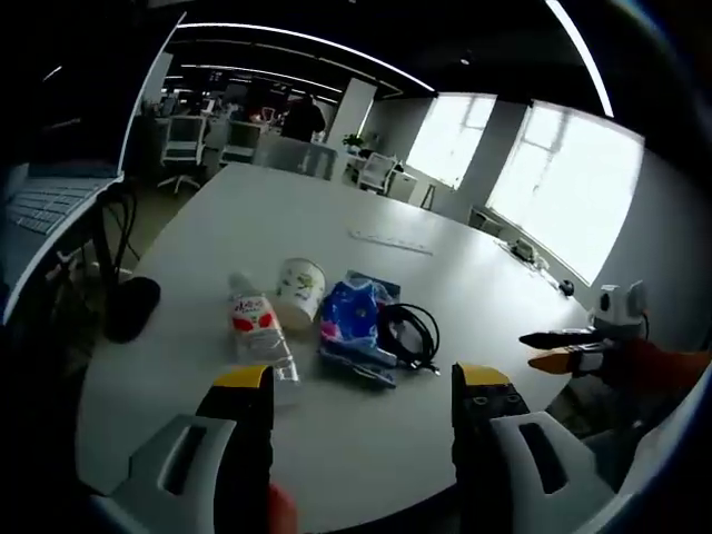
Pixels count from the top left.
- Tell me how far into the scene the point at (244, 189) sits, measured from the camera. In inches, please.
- Roughly 25.3 inches.
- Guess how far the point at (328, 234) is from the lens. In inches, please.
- The camera is 22.7 inches from the point at (328, 234).
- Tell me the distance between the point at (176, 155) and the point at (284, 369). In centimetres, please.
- I'd say 271.7 centimetres.
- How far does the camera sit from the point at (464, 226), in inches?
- I'd say 57.3 inches.
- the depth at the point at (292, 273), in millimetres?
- Roughly 288 millimetres.
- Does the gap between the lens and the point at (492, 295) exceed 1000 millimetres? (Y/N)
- N
